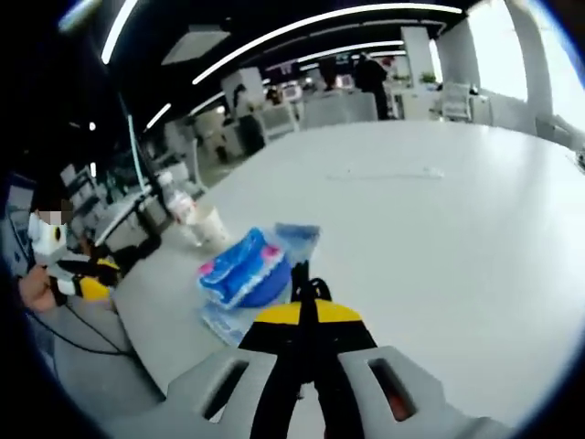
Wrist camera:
Question: Compare the depth of the spot at pixel (x=260, y=111) and the spot at pixel (x=217, y=342); which is closer to the camera?
Answer: The spot at pixel (x=217, y=342)

Question: checking depth order, the cup at pixel (x=207, y=227) or the packet at pixel (x=244, y=271) nearer the camera?
Answer: The packet

Question: Can you estimate how far the packet at pixel (x=244, y=271) is from the spot at pixel (x=260, y=111)?
Answer: 2.681 metres

Question: How much farther off is the spot at pixel (x=172, y=110) than the spot at pixel (x=303, y=145)?
Answer: 2.602 metres

Question: Find the distance between the cup at pixel (x=207, y=227) and the spot at pixel (x=303, y=145).
Answer: 0.583 metres

Question: So how far is the spot at pixel (x=264, y=51) from the spot at pixel (x=369, y=189)?
Answer: 4.183 metres

Question: delta depth the spot at pixel (x=264, y=51) vs the spot at pixel (x=416, y=112)?
Answer: 0.574 metres

